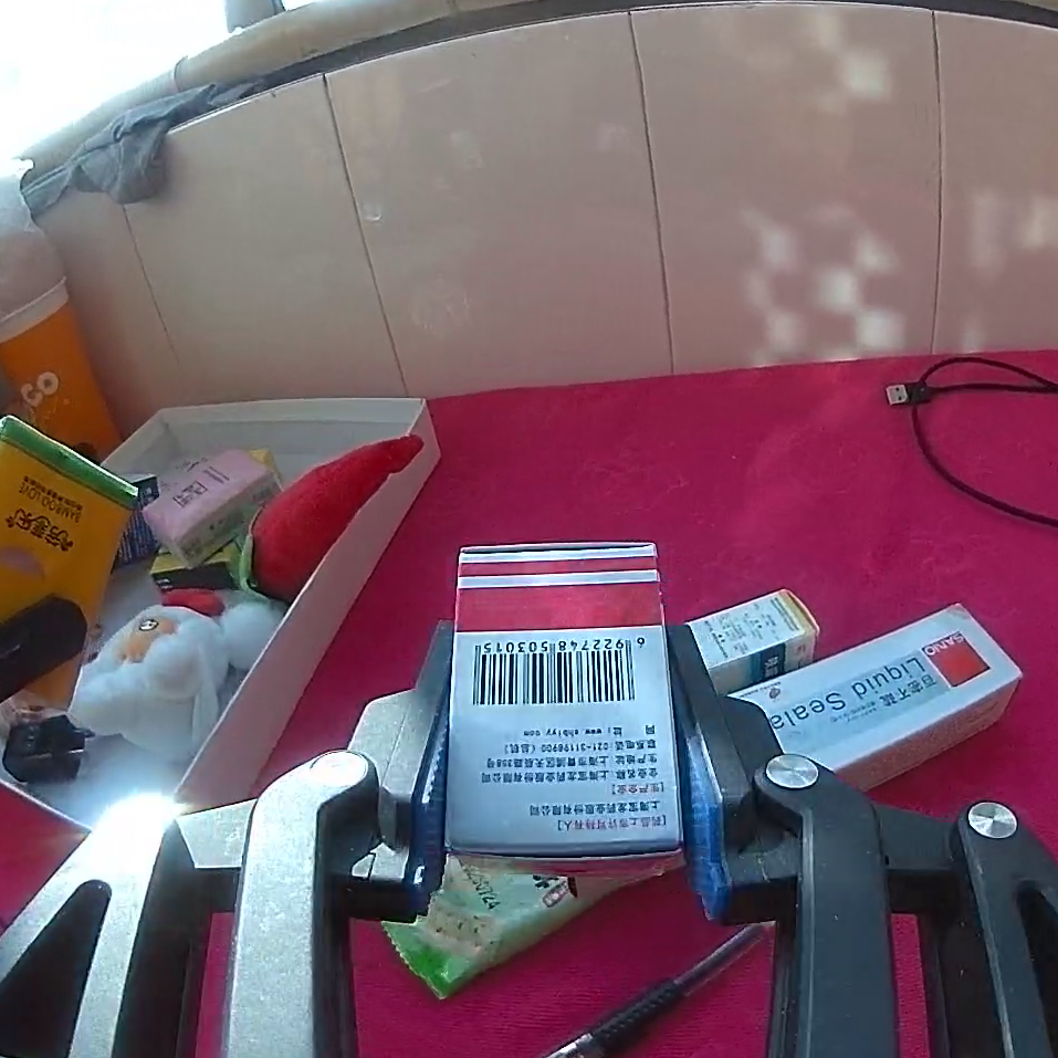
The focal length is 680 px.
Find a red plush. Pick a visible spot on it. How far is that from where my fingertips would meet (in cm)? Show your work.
Where the fingertips would meet: at (565, 669), depth ≈ 12.9 cm
Red plush: at (321, 506), depth ≈ 29.9 cm
Ahead = object depth - fingertip depth = 29.9 - 12.9 = 17.0 cm
Right of the fingertips ≈ -11.0 cm
Down from the fingertips ≈ -2.5 cm
Straight-line distance = √(ahead² + right² + down²) = √(17.0² + (-11.0)² + (-2.5)²) = 20.4 cm
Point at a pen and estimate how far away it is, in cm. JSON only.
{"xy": [625, 1015], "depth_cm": 15.4}
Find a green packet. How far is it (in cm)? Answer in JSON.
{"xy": [498, 921], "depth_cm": 18.4}
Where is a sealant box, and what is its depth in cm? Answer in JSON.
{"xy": [884, 700], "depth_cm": 20.1}
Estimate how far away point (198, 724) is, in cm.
24.1
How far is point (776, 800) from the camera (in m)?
0.07
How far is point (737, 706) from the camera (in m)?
0.09
